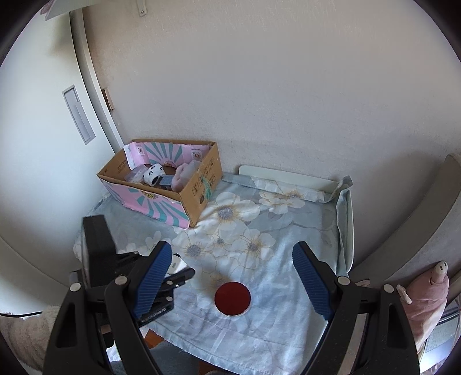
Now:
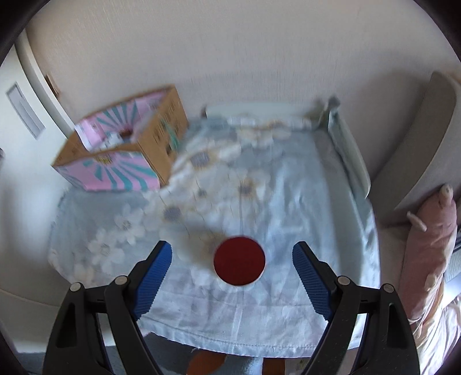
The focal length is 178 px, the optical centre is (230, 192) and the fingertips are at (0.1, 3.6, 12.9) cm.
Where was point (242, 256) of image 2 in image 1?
[236, 297]
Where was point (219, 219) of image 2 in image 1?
[227, 265]
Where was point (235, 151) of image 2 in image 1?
[254, 212]
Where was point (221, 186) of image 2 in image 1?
[236, 240]
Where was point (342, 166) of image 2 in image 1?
[337, 241]
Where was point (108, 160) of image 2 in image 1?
[152, 196]
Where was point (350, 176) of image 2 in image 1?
[340, 251]
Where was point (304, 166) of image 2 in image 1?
[305, 236]
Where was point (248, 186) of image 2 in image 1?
[256, 245]
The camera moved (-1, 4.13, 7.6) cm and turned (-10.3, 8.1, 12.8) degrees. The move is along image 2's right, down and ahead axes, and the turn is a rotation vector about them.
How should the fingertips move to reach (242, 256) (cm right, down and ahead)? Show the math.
In image 1: (236, 297)
Lens distortion: too large to triangulate
Depth by eye ~ 16.4 cm
Right of the camera ~ 1.3 cm
Down from the camera ~ 6.2 cm
Offset = (right, down, depth) - fingertips = (1.3, 6.2, 16.4) - (0.1, 3.6, 12.9) = (1.2, 2.6, 3.5) cm
Between the fingers? no
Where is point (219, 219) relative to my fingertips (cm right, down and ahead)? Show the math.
In image 1: (227, 265)
Lens distortion: too large to triangulate
Depth by eye ~ 24.6 cm
Right of the camera = (x - centre x) * depth / focal length = (219 - 230) * 24.6 / 178 = -1.5 cm
Down from the camera = (y - centre y) * depth / focal length = (219 - 192) * 24.6 / 178 = 3.7 cm
Offset = (right, down, depth) - fingertips = (-1.5, 3.7, 24.6) - (0.1, 3.6, 12.9) = (-1.6, 0.1, 11.7) cm
Between the fingers? no
